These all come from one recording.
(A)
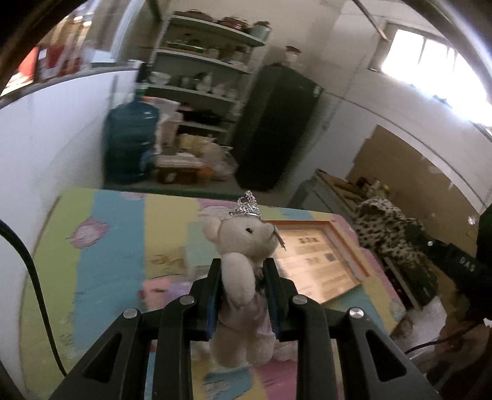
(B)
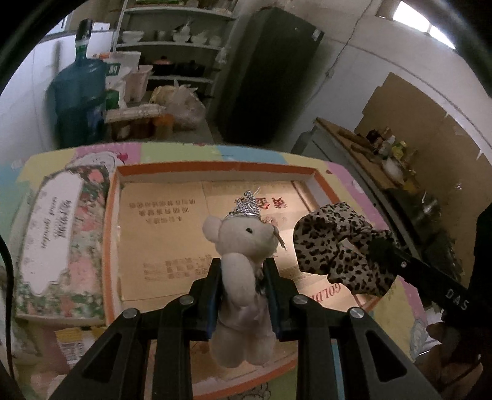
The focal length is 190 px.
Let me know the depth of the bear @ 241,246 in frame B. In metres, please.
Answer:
0.116 metres.
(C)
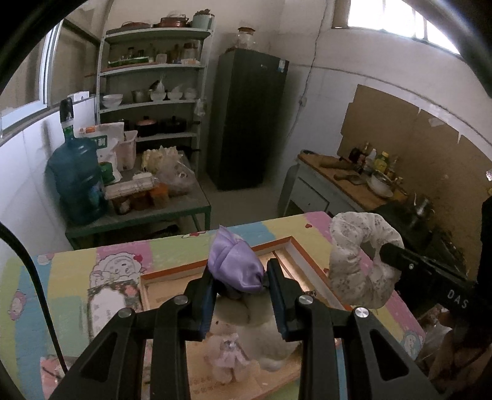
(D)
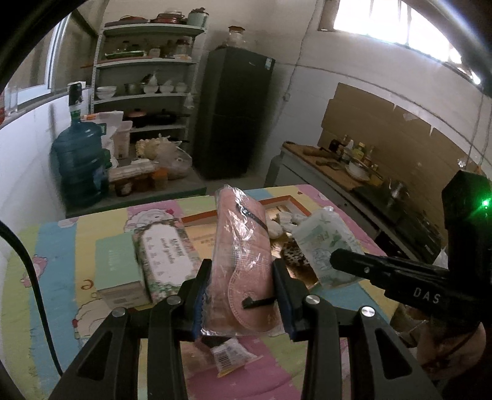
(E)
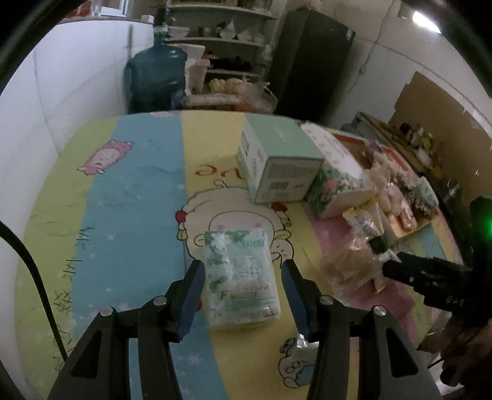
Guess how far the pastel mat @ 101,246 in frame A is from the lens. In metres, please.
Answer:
0.264 metres.
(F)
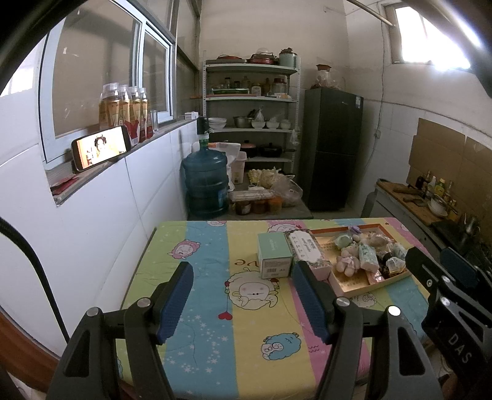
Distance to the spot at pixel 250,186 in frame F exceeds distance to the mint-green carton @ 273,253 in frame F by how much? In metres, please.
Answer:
1.074 metres.
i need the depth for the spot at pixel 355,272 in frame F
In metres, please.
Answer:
0.406 metres.
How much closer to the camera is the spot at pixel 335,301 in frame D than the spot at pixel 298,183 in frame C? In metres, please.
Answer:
0.882 metres.
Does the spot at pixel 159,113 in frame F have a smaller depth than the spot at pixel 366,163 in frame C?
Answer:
Yes.
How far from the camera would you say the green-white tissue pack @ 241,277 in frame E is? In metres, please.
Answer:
0.130 metres.
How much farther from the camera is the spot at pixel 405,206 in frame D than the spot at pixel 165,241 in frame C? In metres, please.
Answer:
0.580 metres.
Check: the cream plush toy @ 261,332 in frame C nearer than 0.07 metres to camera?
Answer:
No.
